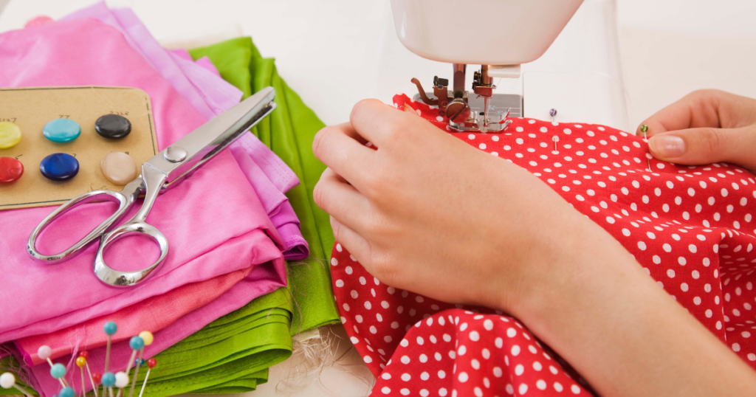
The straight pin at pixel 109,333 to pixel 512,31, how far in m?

0.272 meters

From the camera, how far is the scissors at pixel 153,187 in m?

0.425 meters

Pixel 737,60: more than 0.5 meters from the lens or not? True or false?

True

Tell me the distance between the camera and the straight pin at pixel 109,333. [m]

0.330 meters

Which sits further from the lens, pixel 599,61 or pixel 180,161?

Pixel 599,61

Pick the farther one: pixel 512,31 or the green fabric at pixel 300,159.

The green fabric at pixel 300,159

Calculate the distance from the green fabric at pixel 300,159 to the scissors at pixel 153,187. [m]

0.140 meters

